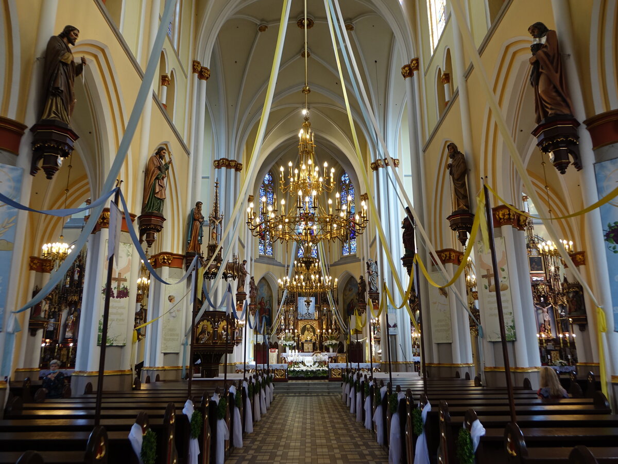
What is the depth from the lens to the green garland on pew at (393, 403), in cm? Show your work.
Edges: (393, 392), (393, 414)
Actual size across the view ≈ 28.1 cm
Size in the image = 414 - 392 = 22 px
Focal length ≈ 470 px
Depth = focal length × actual size / size in the image = 470 × 28.1 / 22 = 600.3 cm
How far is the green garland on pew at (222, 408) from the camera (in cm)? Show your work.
Edges: (222, 396), (221, 419)
Actual size across the view ≈ 28.0 cm
Size in the image = √((222 - 221)² + (419 - 396)²) = 23 px
Depth = focal length × actual size / size in the image = 470 × 28.0 / 23 = 572.2 cm
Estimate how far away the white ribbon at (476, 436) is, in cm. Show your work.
Edges: (479, 421), (473, 451)
Actual size across the view ≈ 23.1 cm
Size in the image = √((479 - 473)² + (451 - 421)²) = 31 px
Depth = focal length × actual size / size in the image = 470 × 23.1 / 31 = 350.2 cm
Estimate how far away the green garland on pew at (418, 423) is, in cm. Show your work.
Edges: (416, 407), (418, 435)
Actual size across the view ≈ 29.2 cm
Size in the image = √((418 - 416)² + (435 - 407)²) = 28 px
Depth = focal length × actual size / size in the image = 470 × 29.2 / 28 = 490.1 cm
